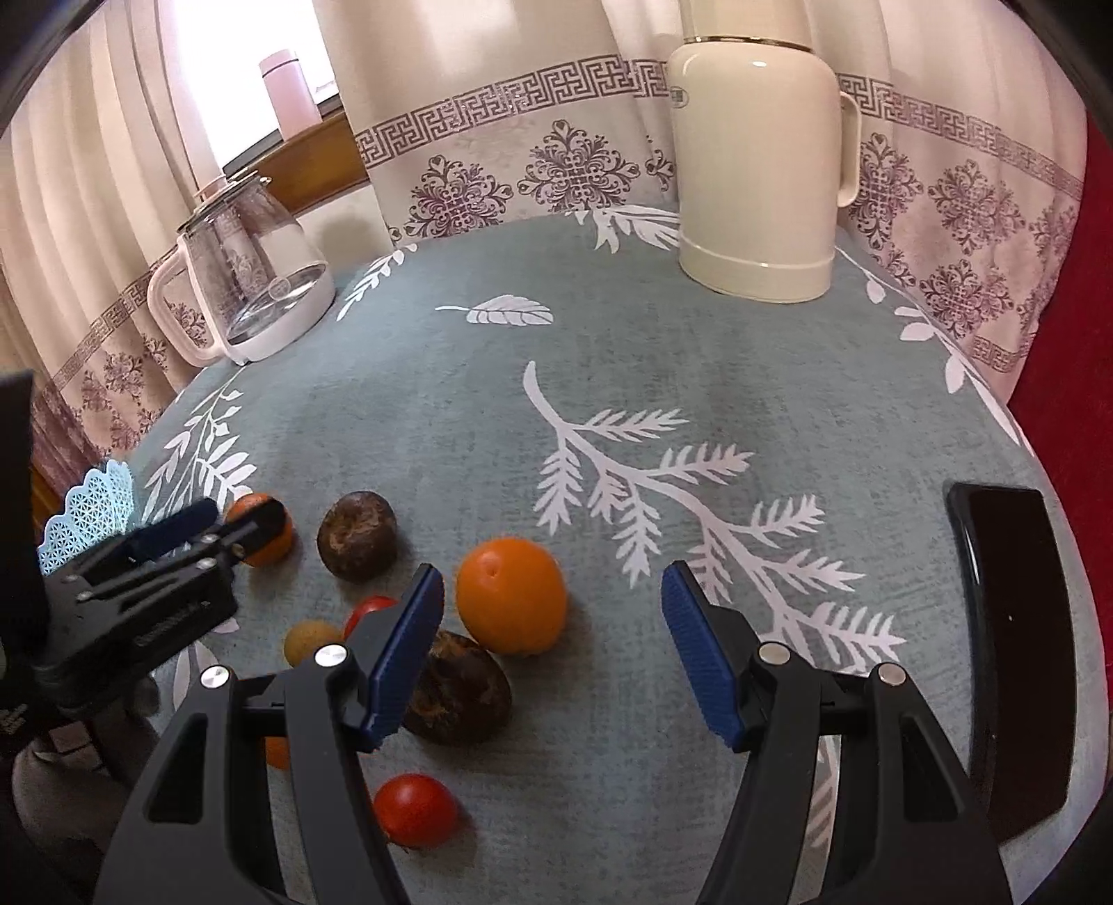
- the yellow-orange tomato @ (x=512, y=598) how wide
[A] 19 mm [B] 37 mm
- B
